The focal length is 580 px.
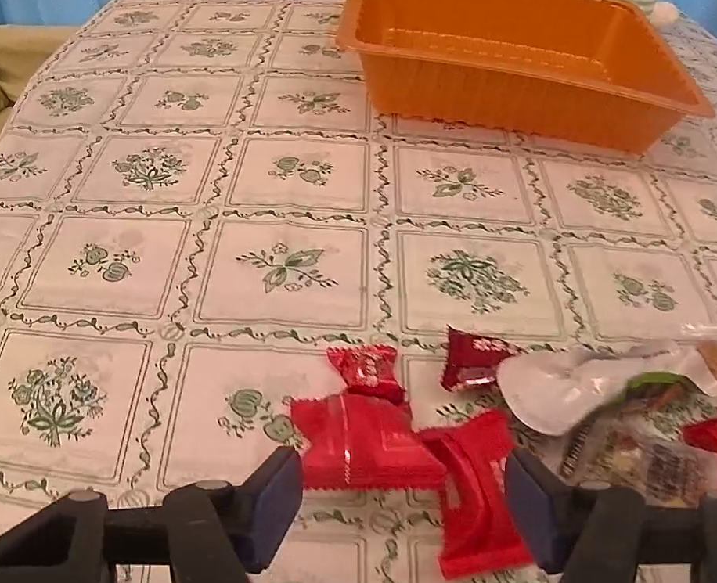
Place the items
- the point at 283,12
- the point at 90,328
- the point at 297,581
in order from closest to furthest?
the point at 297,581 → the point at 90,328 → the point at 283,12

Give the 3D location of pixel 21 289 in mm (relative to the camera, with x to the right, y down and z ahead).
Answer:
(-187, -3, 286)

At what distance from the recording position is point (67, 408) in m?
0.24

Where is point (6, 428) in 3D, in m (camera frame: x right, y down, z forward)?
(-0.164, 0.061, 0.230)

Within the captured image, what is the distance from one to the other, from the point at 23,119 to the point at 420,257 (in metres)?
0.33

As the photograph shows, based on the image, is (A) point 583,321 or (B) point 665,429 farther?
(A) point 583,321

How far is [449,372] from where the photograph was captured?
0.832 ft

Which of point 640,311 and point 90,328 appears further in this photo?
point 640,311

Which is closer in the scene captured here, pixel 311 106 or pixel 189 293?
pixel 189 293

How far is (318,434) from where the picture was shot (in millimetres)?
221

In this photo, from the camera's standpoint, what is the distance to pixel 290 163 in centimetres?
37.2

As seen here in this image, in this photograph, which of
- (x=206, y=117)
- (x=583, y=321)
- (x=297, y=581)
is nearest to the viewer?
(x=297, y=581)

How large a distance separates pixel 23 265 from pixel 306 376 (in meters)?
0.18

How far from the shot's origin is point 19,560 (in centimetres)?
7.4

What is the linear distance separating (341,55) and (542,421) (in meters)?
0.38

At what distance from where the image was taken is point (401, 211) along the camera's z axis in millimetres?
346

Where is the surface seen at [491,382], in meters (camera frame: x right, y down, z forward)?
(0.058, 0.039, 0.249)

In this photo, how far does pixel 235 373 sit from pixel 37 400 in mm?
98

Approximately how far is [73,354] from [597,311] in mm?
274

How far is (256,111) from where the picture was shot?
41.5 cm

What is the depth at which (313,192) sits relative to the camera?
1.158 ft

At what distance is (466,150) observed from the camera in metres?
0.40

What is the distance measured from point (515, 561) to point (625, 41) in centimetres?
47.9
